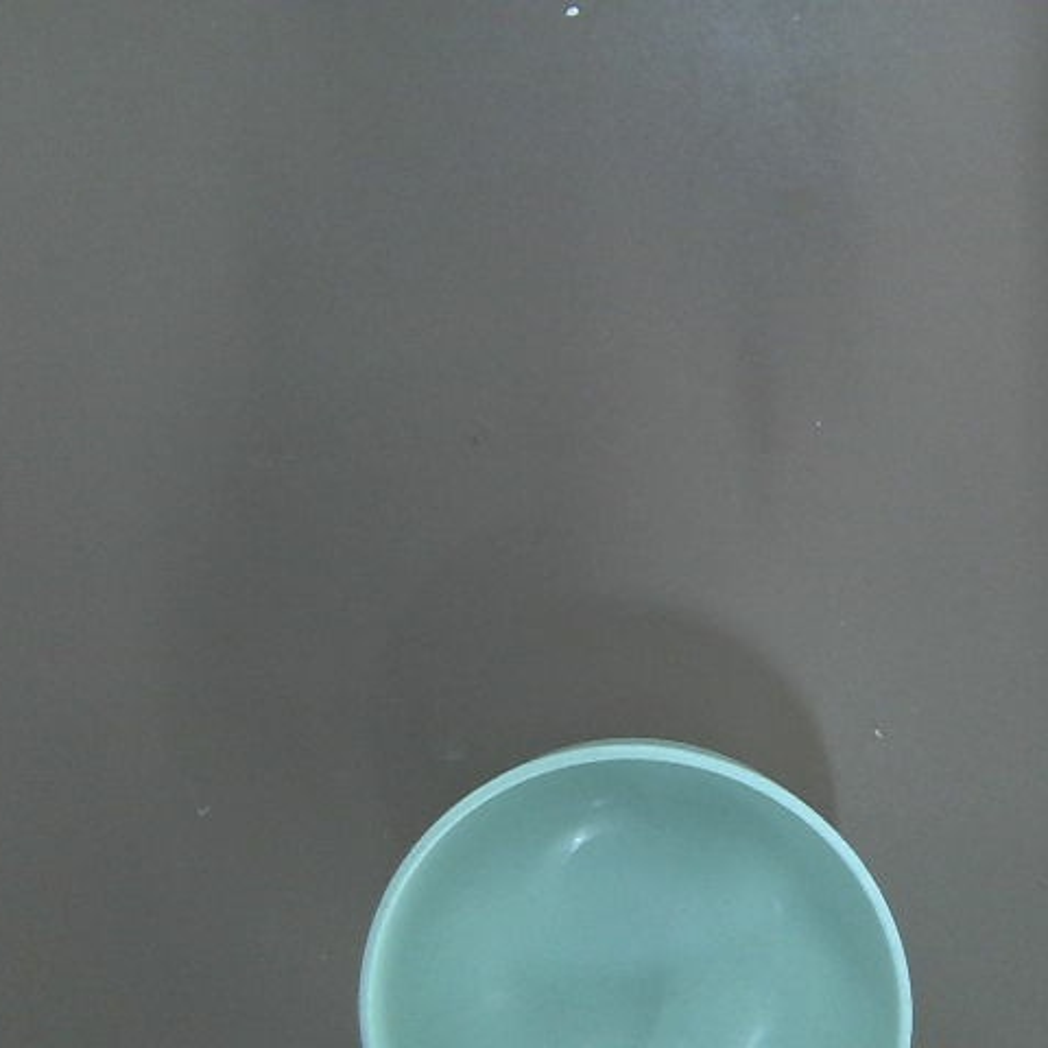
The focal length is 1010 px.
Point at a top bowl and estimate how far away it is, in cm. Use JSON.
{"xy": [623, 894], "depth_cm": 29.6}
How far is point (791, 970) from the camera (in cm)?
28.6
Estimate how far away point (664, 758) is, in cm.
25.8
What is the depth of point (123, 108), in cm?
28.6
